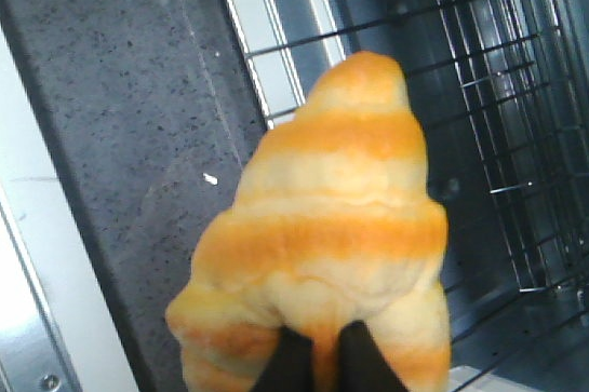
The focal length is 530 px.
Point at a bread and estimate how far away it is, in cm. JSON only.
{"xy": [330, 239], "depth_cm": 10.5}
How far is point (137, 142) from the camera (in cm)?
24.1
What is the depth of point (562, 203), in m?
0.34
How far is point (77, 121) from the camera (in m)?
0.23
